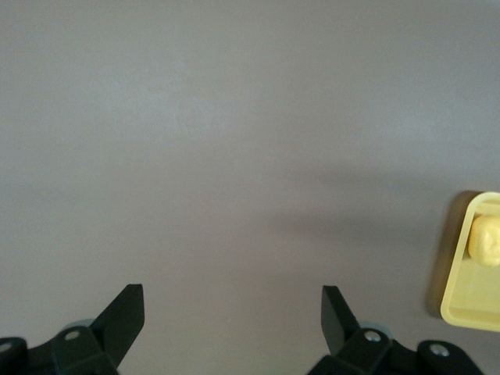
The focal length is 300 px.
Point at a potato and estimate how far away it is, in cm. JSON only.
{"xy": [486, 238], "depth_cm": 52.9}
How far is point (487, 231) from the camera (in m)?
0.529
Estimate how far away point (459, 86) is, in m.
0.515
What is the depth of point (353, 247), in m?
0.573
